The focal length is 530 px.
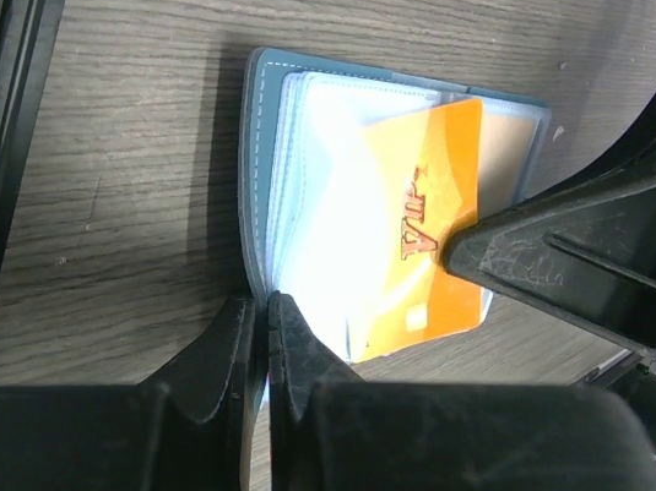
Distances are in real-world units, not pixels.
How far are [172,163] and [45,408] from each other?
9.9cm

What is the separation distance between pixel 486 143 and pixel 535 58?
50 millimetres

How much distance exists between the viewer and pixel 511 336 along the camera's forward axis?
12.04 inches

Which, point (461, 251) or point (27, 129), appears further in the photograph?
point (461, 251)

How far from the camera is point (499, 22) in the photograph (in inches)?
7.63

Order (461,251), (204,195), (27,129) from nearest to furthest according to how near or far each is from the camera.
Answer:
(27,129), (204,195), (461,251)

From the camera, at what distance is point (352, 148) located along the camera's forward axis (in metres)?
0.15

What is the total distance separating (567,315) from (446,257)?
46 millimetres

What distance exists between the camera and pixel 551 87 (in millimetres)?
236

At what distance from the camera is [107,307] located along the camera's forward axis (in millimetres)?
124

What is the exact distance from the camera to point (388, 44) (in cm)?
15.9

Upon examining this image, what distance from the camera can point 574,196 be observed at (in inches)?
7.49

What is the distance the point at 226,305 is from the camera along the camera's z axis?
12.6cm

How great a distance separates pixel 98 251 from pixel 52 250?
0.035ft

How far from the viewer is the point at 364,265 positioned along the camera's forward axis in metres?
0.17

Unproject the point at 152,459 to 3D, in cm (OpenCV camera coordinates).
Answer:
(-1.2, 1.5, 3.6)

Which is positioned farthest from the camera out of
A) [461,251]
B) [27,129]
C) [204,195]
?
[461,251]

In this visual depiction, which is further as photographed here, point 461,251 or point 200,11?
point 461,251

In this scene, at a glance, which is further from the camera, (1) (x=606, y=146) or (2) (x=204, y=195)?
(1) (x=606, y=146)

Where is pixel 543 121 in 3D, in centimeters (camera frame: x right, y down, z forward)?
(8.5, -5.0, 22.1)

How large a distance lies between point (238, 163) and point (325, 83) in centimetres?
3.2

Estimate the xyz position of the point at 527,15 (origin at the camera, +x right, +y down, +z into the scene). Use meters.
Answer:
(0.074, -0.086, 0.205)
